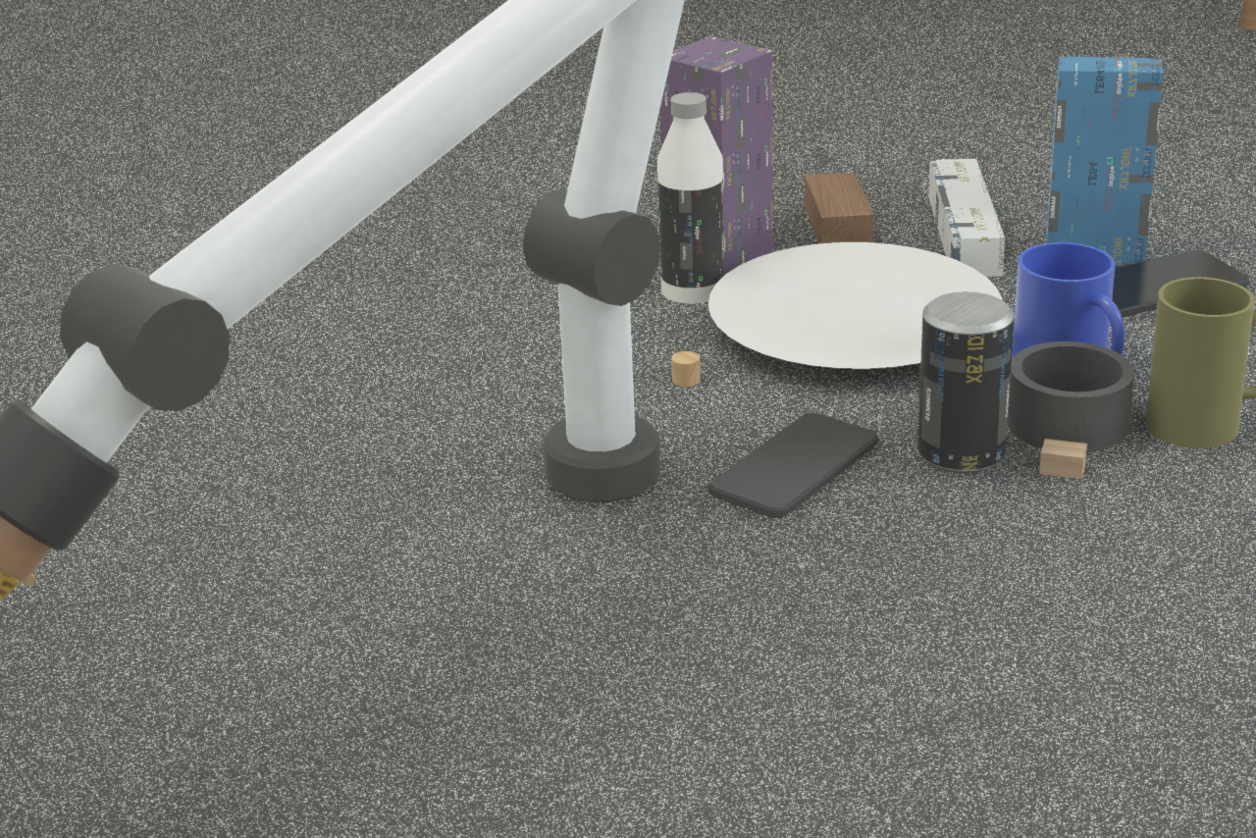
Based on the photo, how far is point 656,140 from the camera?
2117 millimetres

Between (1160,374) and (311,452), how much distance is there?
65.1 cm

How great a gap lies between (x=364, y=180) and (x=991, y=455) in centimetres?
54.1

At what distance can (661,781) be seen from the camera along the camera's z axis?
118.6 cm

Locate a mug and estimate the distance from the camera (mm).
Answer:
[1066, 297], 1563 mm

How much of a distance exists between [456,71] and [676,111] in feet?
1.569

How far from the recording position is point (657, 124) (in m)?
2.161

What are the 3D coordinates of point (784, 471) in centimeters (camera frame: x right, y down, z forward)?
(11.6, 3.9, 148.3)

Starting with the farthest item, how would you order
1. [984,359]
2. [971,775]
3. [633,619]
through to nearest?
[984,359], [633,619], [971,775]

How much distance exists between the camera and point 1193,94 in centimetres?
217.9

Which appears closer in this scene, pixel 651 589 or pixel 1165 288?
pixel 651 589

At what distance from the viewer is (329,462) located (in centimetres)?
153.7

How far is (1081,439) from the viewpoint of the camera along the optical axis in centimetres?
150.1

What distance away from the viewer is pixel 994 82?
223.6 centimetres

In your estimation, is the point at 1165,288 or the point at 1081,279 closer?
the point at 1165,288

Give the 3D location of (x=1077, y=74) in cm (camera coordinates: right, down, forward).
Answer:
(38.7, -29.7, 171.8)

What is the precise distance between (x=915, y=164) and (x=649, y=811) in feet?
3.393

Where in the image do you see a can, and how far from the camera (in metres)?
(965, 381), 1.446 metres

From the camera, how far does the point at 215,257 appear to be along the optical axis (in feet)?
3.756
